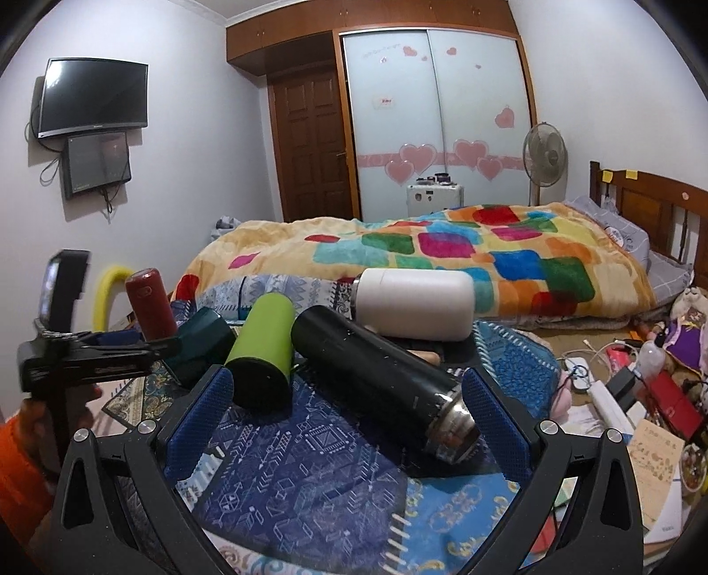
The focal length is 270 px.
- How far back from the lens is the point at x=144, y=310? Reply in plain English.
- Roughly 12.0 inches.
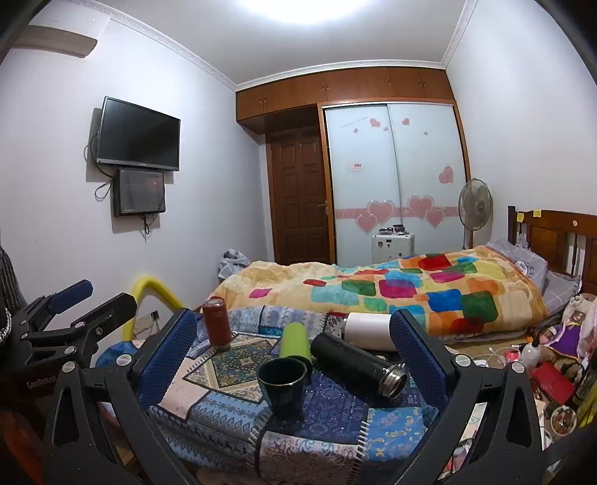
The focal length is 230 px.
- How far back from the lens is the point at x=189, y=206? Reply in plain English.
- Roughly 68.2 inches.
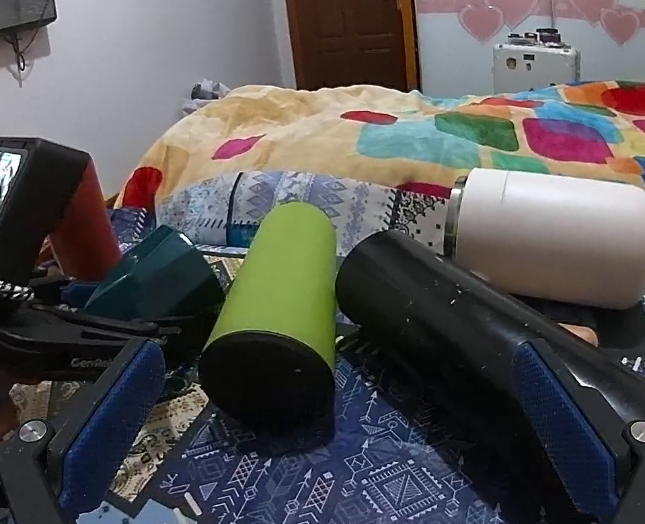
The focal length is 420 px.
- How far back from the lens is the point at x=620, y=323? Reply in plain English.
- Roughly 8.4 inches.
